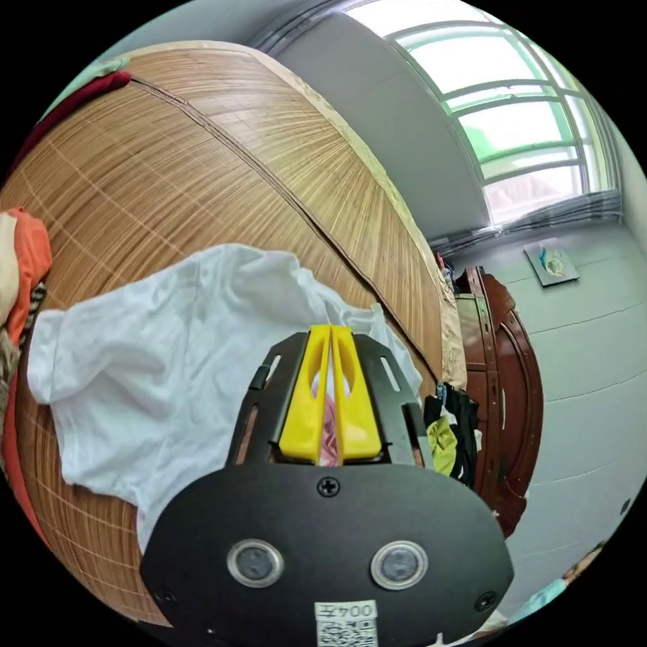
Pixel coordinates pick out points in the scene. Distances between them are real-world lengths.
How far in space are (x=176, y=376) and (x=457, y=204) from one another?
2642mm

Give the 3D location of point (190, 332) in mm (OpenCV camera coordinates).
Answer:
(-154, 9, 201)

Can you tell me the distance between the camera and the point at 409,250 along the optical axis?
981 millimetres

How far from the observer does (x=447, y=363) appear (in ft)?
3.859

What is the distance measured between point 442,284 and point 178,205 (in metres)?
1.823

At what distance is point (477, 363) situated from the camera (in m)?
1.298

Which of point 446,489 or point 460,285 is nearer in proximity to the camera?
point 446,489

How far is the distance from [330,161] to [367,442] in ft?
2.612

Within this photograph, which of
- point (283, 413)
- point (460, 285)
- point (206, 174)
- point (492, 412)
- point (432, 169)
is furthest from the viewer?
point (460, 285)

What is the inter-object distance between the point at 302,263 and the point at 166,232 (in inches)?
9.51

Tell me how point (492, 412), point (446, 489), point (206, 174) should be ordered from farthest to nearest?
point (492, 412), point (206, 174), point (446, 489)

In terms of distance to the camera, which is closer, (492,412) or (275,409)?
(275,409)

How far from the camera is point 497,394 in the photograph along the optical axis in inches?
43.03

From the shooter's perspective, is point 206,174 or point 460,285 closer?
point 206,174

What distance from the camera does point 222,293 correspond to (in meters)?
0.244

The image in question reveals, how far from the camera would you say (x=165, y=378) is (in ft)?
0.563

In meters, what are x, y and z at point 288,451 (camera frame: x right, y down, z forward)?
(-0.012, 0.044, 0.059)

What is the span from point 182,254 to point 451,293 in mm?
2043

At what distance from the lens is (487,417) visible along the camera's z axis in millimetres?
1047

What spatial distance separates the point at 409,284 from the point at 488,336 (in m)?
1.185

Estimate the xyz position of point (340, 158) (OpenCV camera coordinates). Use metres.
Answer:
(0.065, -0.659, 0.640)

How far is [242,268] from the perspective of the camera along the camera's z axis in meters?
0.259

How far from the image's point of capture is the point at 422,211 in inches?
75.90
